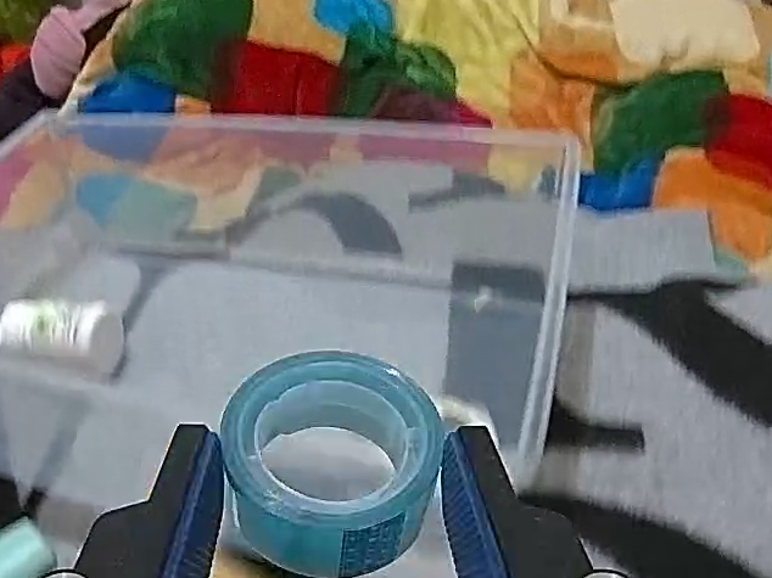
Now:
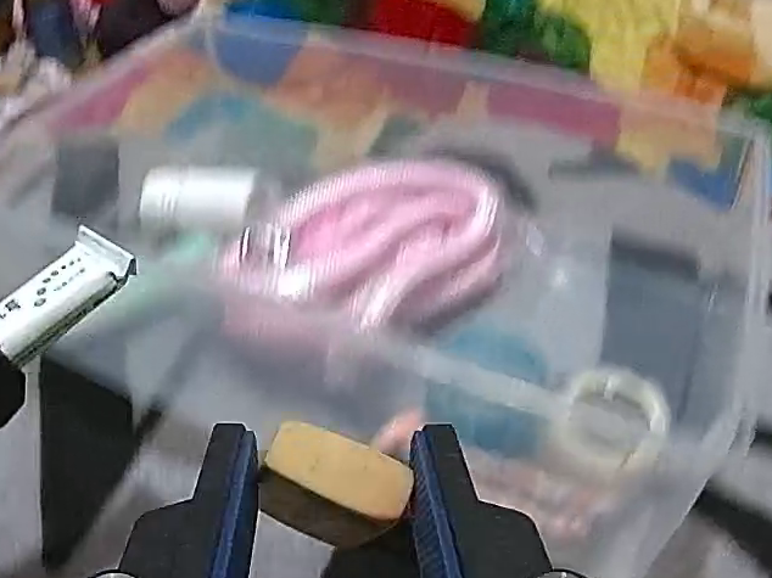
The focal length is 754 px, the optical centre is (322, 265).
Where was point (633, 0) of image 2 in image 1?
[492, 18]
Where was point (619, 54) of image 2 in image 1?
[484, 72]
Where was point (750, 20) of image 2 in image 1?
[611, 17]
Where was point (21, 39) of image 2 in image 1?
out of view
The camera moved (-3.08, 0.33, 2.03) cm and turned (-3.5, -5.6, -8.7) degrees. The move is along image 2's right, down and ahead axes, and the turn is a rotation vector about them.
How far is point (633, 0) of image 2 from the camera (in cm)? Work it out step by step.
In image 1: (492, 18)
Lens distortion: too large to triangulate
Depth by eye ≈ 75.7 cm
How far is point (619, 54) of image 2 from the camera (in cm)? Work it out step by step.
In image 1: (484, 72)
Lens distortion: too large to triangulate
Depth by eye ≈ 76.0 cm
